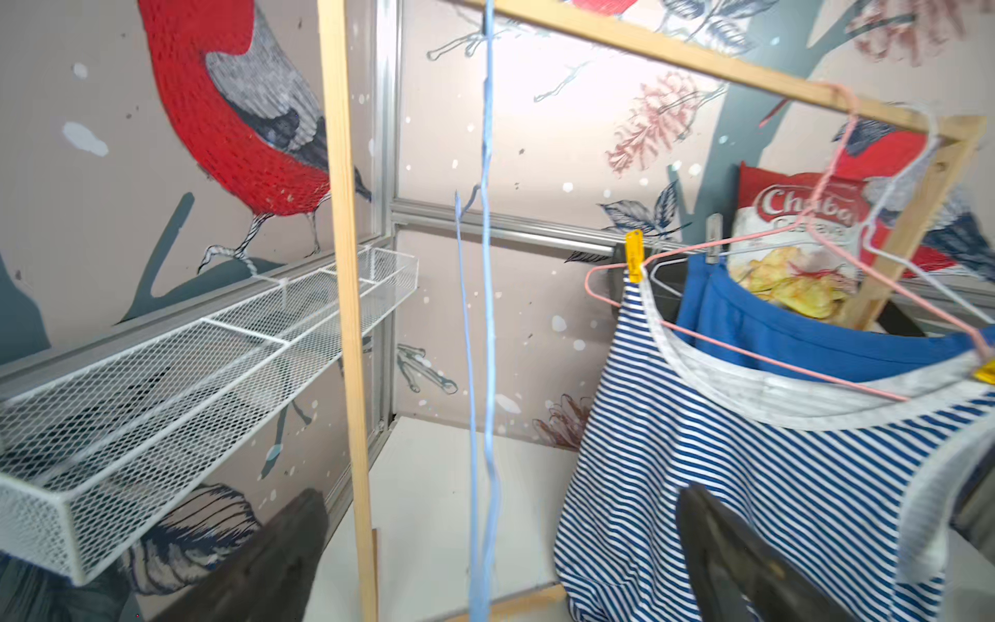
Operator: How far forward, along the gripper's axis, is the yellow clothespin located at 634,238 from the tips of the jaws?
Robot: Measured along the approach axis, the fingertips are short of the yellow clothespin located at 634,238 by 12.7 in.
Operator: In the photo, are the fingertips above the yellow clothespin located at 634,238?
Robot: No.
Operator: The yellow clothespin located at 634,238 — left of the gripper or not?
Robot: No.
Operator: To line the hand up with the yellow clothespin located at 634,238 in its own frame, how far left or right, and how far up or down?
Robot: Aligning the claw with the yellow clothespin located at 634,238 in the tool frame takes 6.2 in to the right and 1.1 in down.
